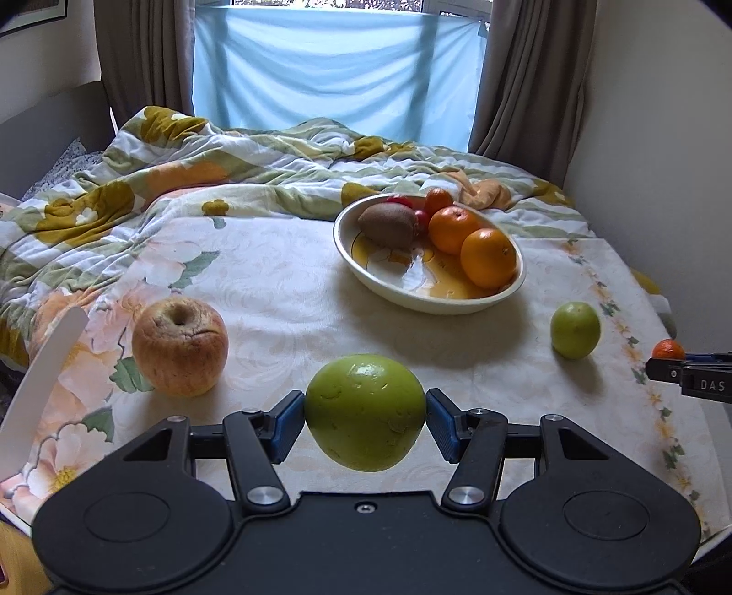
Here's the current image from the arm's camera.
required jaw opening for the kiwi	2.4 inches
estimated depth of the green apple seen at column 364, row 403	4.7 inches
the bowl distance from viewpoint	12.9 inches
